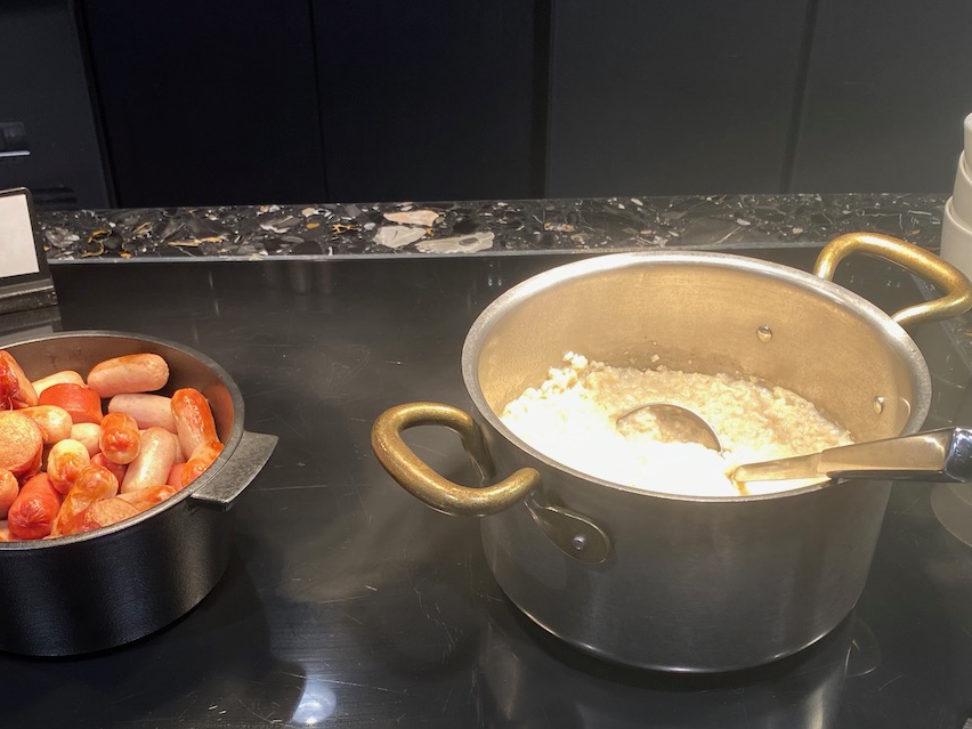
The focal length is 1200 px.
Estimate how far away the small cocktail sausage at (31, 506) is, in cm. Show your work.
Edge pixels: (44, 473), (19, 540)
Physical size ≈ 5.3 cm
Size in pixels = √((44 − 19)² + (540 − 473)²) = 72 px
Depth = focal length × physical size ÷ size in pixels = 1200 × 5.3 ÷ 72 = 88.3 cm
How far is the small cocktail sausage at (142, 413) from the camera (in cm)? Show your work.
Edge pixels: (107, 408), (172, 413)
Physical size ≈ 5.5 cm
Size in pixels = √((172 − 107)² + (413 − 408)²) = 65 px
Depth = focal length × physical size ÷ size in pixels = 1200 × 5.5 ÷ 65 = 101.5 cm
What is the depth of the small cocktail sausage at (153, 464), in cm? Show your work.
Edge pixels: (156, 426), (131, 494)
Physical size ≈ 5.7 cm
Size in pixels = √((156 − 131)² + (494 − 426)²) = 72 px
Depth = focal length × physical size ÷ size in pixels = 1200 × 5.7 ÷ 72 = 95.0 cm
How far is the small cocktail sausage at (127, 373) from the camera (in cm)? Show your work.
Edge pixels: (86, 381), (169, 368)
Physical size ≈ 7.2 cm
Size in pixels = √((169 − 86)² + (381 − 368)²) = 84 px
Depth = focal length × physical size ÷ size in pixels = 1200 × 7.2 ÷ 84 = 102.9 cm
